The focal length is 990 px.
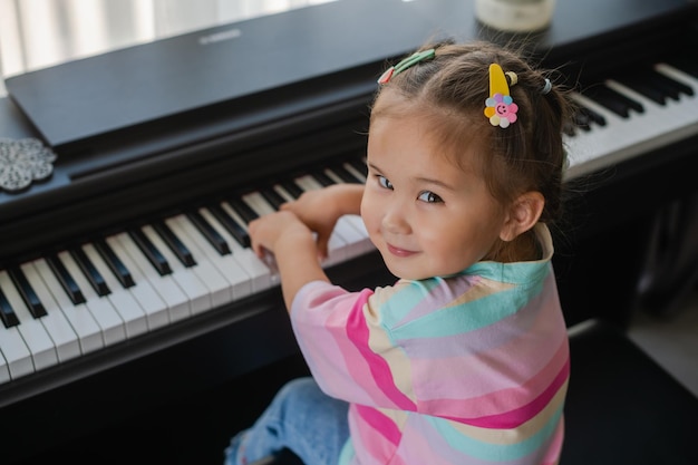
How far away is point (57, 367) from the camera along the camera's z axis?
1.32 metres

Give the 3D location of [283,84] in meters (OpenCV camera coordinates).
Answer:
(-0.11, -0.24, 1.62)

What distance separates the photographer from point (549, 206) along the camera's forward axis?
1155mm

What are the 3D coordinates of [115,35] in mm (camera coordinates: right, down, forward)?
(-437, -369, 1844)

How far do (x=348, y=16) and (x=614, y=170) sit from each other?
0.57 meters

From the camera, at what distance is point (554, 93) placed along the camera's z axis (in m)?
1.11

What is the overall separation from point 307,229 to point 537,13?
0.73 m

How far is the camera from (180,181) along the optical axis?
1534mm

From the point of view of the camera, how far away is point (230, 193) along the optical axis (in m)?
1.59

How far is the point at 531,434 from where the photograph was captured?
1158 millimetres

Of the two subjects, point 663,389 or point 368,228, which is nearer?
point 368,228

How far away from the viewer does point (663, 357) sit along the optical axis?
2420mm

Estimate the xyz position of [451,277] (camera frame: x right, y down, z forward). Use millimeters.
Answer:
(117, 51, 1134)

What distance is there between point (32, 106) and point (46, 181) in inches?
7.0

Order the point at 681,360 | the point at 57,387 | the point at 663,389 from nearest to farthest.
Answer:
the point at 57,387 → the point at 663,389 → the point at 681,360

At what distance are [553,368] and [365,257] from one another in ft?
1.39

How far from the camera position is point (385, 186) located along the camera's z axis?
1.12 metres

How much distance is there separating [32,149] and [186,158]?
229 millimetres

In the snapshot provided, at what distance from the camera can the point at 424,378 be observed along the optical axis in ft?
3.62

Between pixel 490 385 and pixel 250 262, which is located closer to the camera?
pixel 490 385

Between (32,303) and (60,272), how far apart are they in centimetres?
8

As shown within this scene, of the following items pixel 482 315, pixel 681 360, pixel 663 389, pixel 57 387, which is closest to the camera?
pixel 482 315

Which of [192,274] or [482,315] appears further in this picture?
[192,274]
